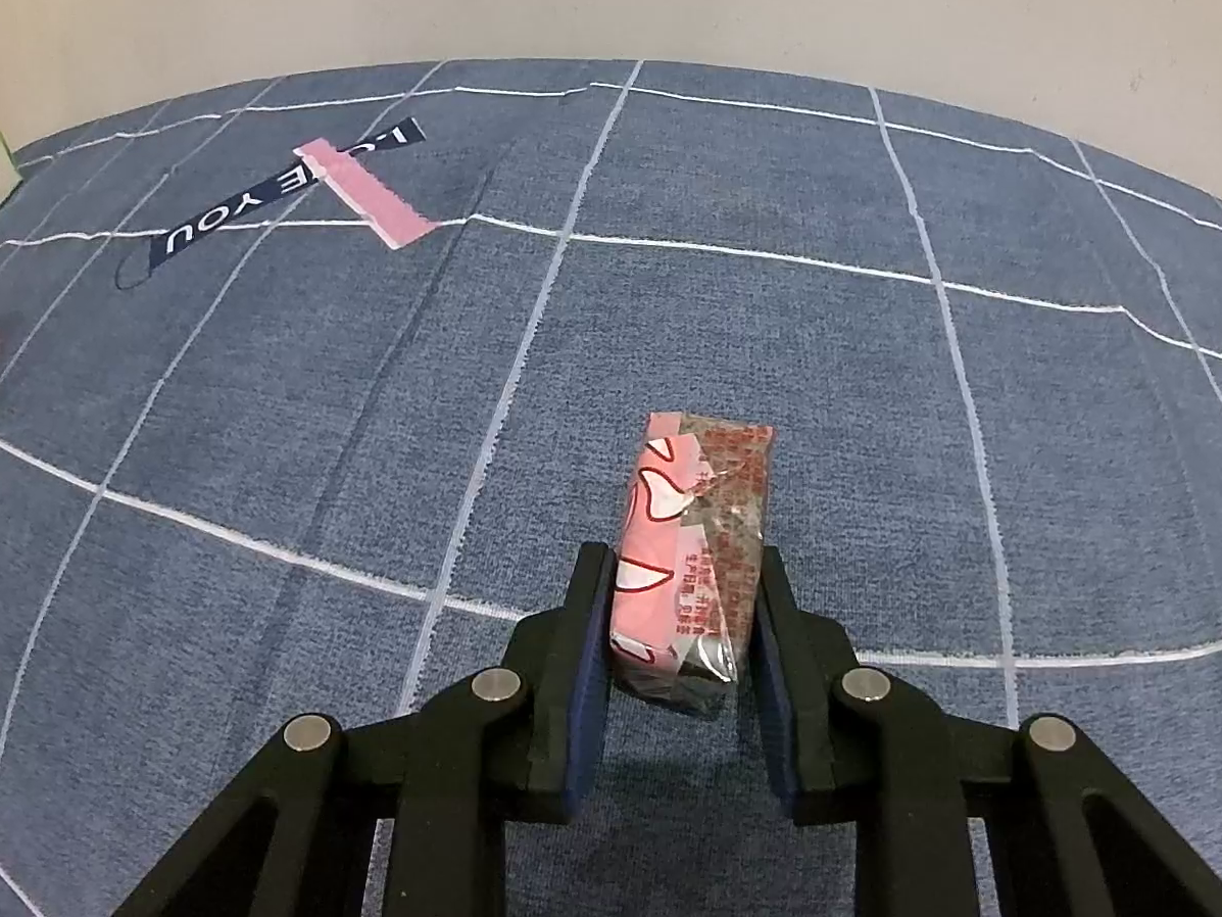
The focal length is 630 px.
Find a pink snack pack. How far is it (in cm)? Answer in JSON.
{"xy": [693, 525], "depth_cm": 10.6}
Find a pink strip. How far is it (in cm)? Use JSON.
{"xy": [399, 226], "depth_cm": 20.8}
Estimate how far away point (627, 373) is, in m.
0.167
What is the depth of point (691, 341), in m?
0.176
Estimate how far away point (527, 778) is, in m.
0.064
